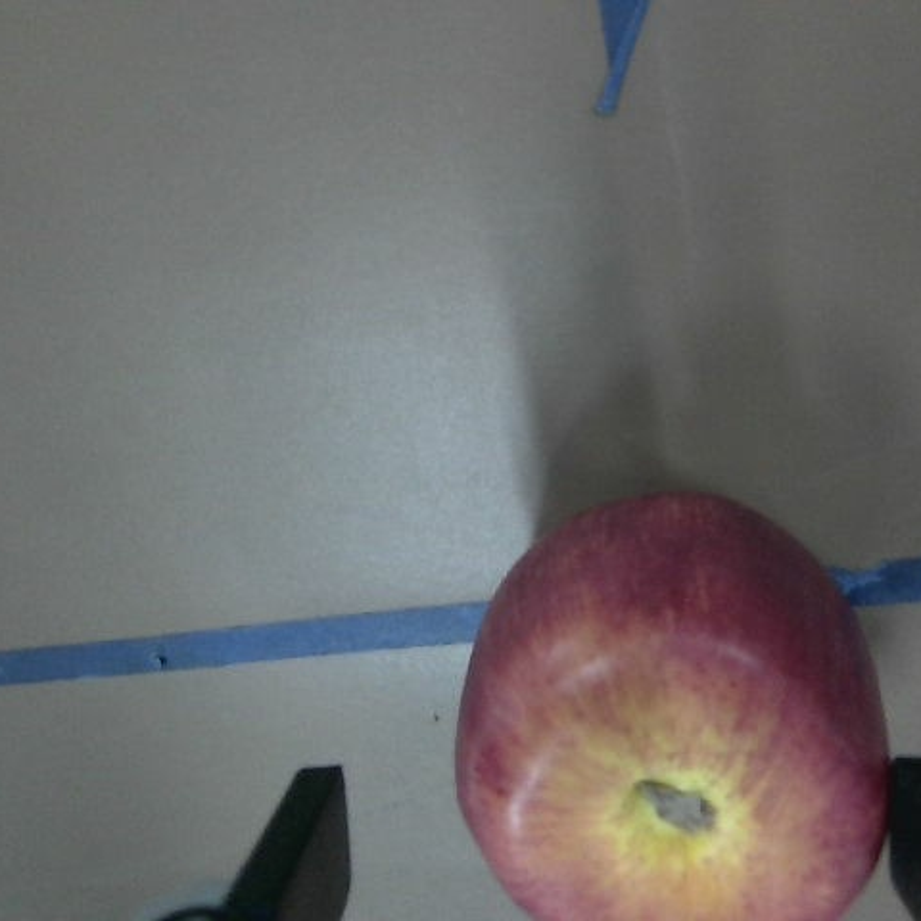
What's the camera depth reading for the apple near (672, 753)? ~0.129 m
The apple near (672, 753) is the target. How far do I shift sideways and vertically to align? 0.006 m to the right, then 0.019 m up
